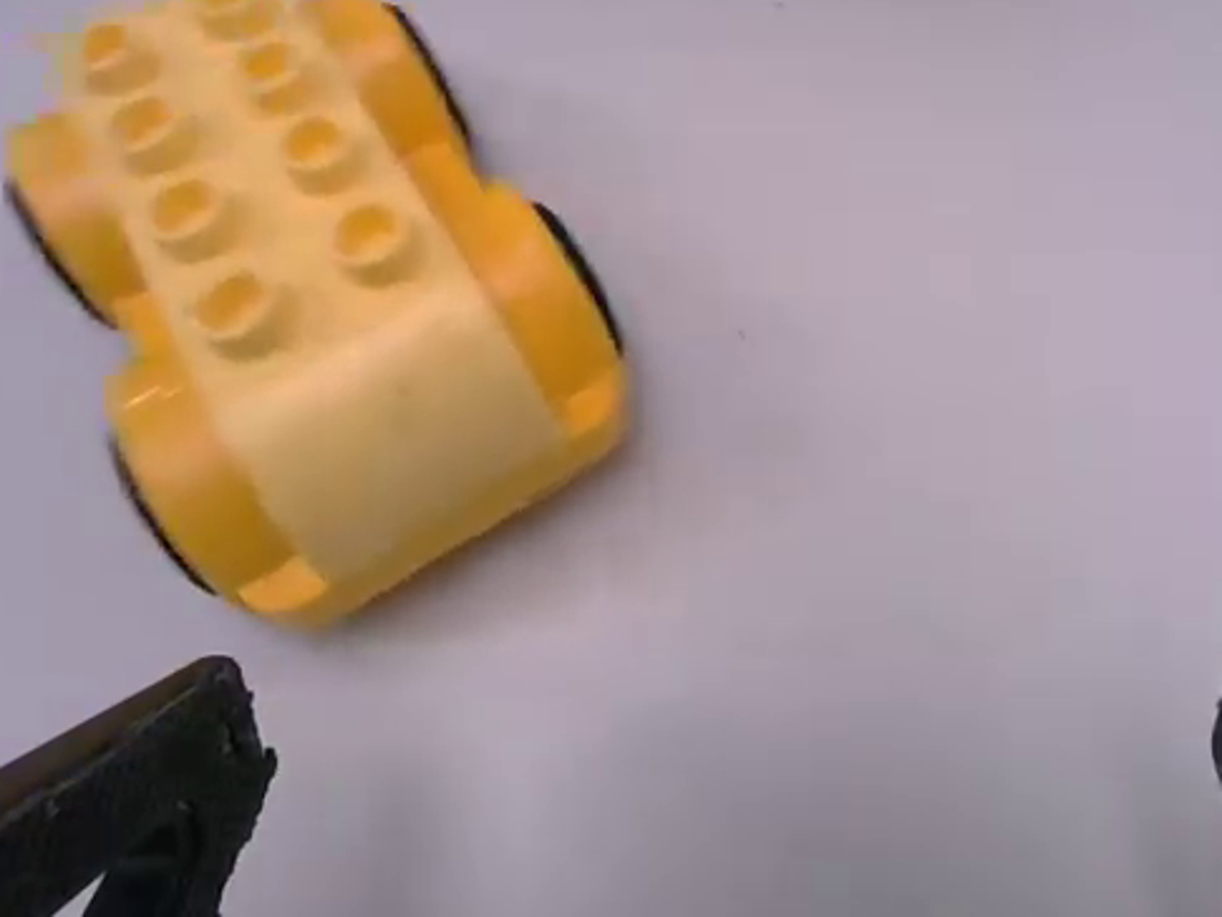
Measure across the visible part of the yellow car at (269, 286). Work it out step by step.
Actual span ≈ 5.3 cm
Opposite edges: (108, 384), (473, 164)
Span in the image = √((473 - 108)² + (384 - 164)²) = 426 px
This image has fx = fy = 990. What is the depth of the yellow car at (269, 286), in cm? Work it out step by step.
Depth = focal length × actual span / span in the image = 990 × 5.3 / 426 = 12.3 cm
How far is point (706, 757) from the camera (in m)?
0.123
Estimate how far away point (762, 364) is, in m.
0.150
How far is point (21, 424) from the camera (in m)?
0.148
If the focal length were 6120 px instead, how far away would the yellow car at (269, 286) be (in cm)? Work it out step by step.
Depth = focal length × actual span / span in the image = 6120 × 5.3 / 426 = 76.1 cm
